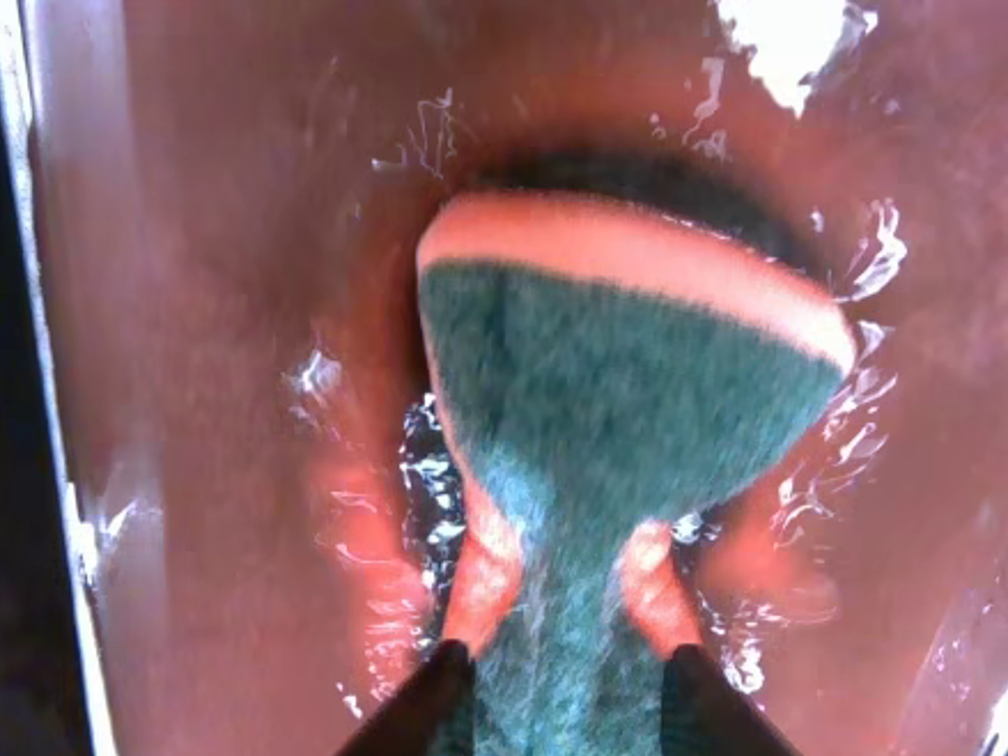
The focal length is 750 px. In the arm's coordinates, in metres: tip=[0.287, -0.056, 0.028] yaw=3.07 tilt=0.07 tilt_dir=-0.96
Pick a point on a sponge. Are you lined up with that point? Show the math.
Sponge: pixel (641, 352)
Where the gripper would land: (563, 671)
Gap right in the picture ~ 0.008 m
Gap up in the picture ~ 0.042 m
Picture right, in the arm's axes = (cos(yaw), sin(yaw)) = (cos(3.07), sin(3.07)) = (-0.997, 0.072)
Picture up, in the arm's axes = (-sin(yaw), cos(yaw)) = (-0.072, -0.997)
Move = gap right * picture right + gap up * picture up = 0.008 * (-0.997, 0.072) + 0.042 * (-0.072, -0.997) = (-0.011, -0.041) m
Goal = tip + move = (0.287, -0.056) + (-0.011, -0.041) = (0.276, -0.097) m
Length of the move = sqrt((-0.011)**2 + (-0.041)**2) = 0.042 m
Lined up (within 0.02 m)? 0.042 >= 0.02, so no
